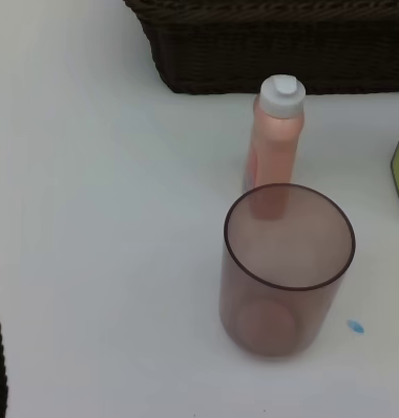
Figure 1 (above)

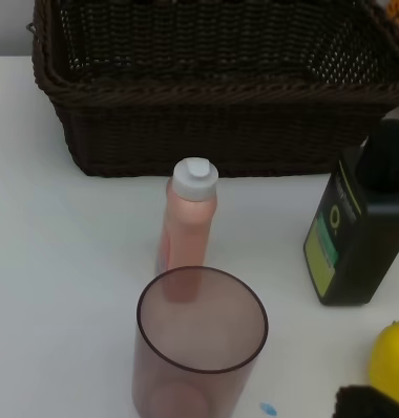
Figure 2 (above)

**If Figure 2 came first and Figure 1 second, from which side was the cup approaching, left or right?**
left

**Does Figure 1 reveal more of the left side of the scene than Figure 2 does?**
yes

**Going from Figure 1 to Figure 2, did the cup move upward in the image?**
no

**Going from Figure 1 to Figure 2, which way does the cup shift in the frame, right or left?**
left

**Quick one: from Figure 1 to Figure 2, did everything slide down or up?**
down

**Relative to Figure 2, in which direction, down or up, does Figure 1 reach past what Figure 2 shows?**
down

